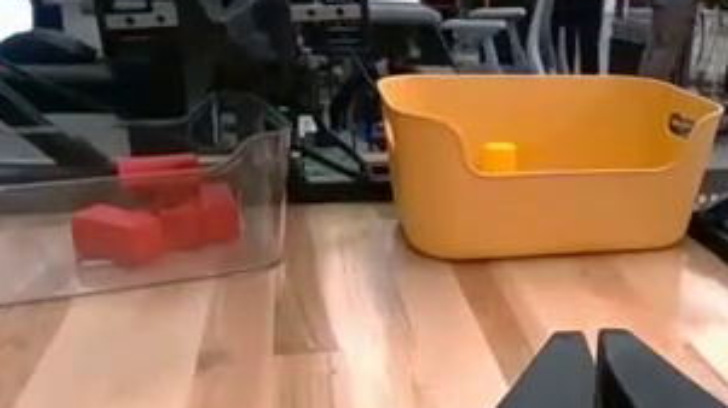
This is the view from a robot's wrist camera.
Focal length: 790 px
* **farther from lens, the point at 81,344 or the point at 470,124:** The point at 470,124
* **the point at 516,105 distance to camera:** 75.7 cm
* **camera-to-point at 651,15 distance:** 462.4 cm
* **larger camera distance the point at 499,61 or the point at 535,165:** The point at 499,61
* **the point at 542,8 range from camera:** 365.9 cm
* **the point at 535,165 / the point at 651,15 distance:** 431.6 cm
